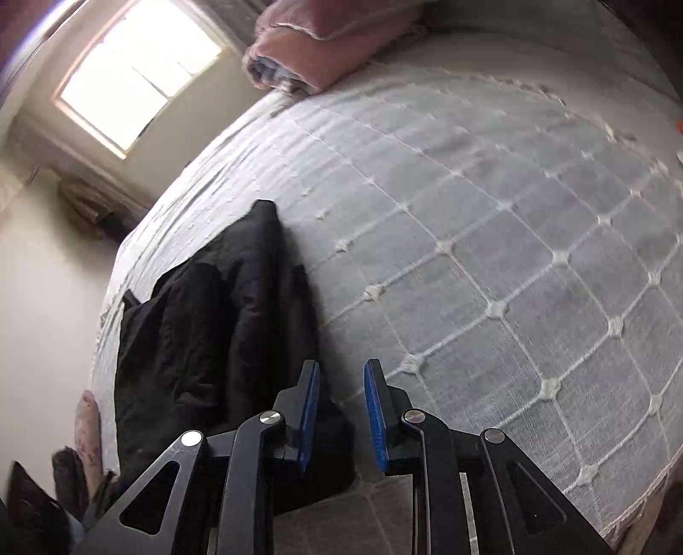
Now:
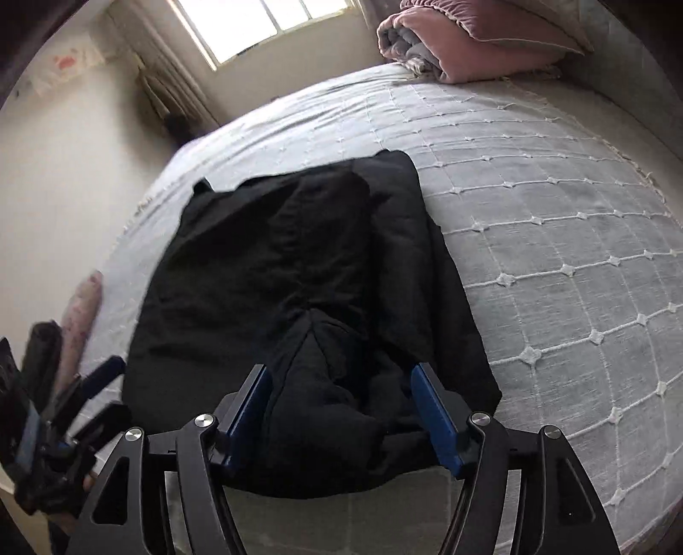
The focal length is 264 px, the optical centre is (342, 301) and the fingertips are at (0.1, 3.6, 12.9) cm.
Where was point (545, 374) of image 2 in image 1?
[435, 377]
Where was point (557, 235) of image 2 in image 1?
[428, 212]
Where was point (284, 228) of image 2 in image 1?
[165, 333]
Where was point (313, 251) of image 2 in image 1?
[181, 346]
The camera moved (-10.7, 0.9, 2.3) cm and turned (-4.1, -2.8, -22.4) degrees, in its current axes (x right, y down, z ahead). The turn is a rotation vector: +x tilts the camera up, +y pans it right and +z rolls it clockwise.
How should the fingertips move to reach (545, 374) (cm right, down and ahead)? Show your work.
In image 1: (435, 377)
Lens distortion: too large to triangulate
Depth by eye ≈ 15.7 cm
Right of the camera ≈ 16.1 cm
Down from the camera ≈ 5.8 cm
From the fingertips = (right, down, depth) − fingertips = (16.1, 5.8, 15.7) − (0.1, 3.6, 12.9) = (16.0, 2.2, 2.8) cm
Is that point where the fingertips would close? no
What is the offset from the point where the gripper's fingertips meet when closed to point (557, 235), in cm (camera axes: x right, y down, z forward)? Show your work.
In image 1: (428, 212)
Lens distortion: too large to triangulate
Depth by eye ≈ 21.0 cm
Right of the camera ≈ 23.5 cm
Down from the camera ≈ -7.2 cm
From the fingertips = (right, down, depth) − fingertips = (23.5, -7.2, 21.0) − (0.1, 3.6, 12.9) = (23.4, -10.8, 8.1) cm
Is that point where the fingertips would close? no
